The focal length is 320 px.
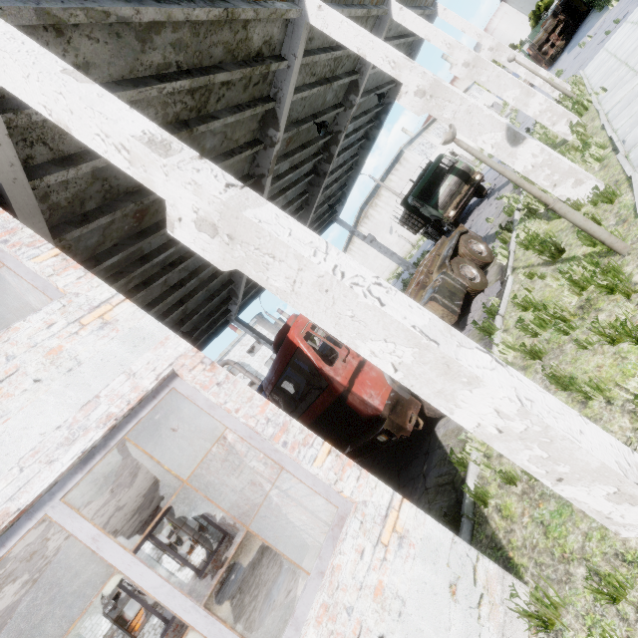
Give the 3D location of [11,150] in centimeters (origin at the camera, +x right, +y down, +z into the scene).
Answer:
(-385, -211, 399)

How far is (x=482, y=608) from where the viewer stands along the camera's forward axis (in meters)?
2.89

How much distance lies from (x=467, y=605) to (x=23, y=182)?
7085 millimetres

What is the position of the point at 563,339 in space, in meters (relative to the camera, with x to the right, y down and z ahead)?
(3.79, 0.32, 4.95)

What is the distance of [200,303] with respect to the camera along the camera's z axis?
1374cm

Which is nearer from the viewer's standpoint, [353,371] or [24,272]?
[24,272]

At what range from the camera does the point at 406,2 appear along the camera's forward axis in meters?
12.7

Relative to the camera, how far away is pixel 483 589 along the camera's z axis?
9.78 feet

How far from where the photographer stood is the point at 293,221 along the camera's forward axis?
103 inches

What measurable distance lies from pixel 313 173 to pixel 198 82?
10.6 m

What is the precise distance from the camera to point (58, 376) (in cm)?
276

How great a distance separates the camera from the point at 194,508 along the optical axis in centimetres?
1109

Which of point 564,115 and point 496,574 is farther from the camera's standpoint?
point 564,115

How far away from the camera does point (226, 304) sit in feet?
51.4

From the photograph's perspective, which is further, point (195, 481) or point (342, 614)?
point (195, 481)

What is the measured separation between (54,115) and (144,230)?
5650 mm

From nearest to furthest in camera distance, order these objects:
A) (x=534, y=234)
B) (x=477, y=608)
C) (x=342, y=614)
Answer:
(x=342, y=614) < (x=477, y=608) < (x=534, y=234)

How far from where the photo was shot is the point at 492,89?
437 inches

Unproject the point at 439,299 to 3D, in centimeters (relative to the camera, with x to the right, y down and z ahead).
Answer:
(294, -48, 780)

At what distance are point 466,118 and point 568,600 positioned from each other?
8.24m

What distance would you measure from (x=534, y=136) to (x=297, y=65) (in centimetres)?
1235

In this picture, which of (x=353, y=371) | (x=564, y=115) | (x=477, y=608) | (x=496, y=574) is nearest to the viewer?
(x=477, y=608)

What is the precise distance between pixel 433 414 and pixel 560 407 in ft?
13.3
